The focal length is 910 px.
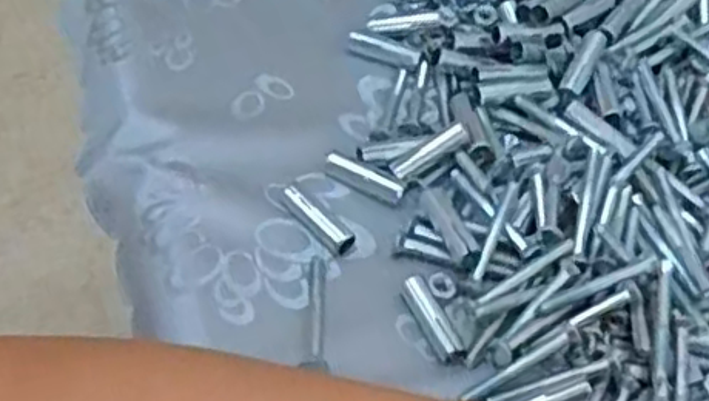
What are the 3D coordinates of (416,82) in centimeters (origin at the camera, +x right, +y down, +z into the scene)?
(3.2, -6.1, 47.4)

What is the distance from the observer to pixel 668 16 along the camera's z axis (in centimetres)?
50.2

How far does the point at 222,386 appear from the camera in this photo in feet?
0.962

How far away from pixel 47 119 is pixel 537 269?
1106 mm

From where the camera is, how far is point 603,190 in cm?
41.6

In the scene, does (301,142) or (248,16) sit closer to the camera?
(301,142)

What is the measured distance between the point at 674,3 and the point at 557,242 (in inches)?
7.50

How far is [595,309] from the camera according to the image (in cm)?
38.3

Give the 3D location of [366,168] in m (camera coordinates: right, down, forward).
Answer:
(0.005, -0.015, 0.427)

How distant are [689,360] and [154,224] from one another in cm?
23.5

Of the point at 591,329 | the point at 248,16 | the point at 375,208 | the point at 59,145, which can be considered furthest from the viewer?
the point at 59,145

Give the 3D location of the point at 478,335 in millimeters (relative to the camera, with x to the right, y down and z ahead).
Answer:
(51, 56, 378)

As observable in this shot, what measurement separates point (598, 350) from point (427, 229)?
9.1cm

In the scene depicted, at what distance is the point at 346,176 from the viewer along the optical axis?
1.393 feet

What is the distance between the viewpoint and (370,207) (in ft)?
1.372

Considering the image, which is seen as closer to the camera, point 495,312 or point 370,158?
point 495,312

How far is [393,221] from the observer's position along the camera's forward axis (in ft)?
1.361

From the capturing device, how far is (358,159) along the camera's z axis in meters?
0.429

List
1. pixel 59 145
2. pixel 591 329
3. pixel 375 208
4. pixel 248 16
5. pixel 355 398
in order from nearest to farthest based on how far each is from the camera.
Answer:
1. pixel 355 398
2. pixel 591 329
3. pixel 375 208
4. pixel 248 16
5. pixel 59 145

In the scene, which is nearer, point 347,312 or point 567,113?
point 347,312

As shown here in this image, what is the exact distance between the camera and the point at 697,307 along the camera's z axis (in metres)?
0.392

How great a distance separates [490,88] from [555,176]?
0.063 m

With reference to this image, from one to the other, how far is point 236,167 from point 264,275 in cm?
5.8
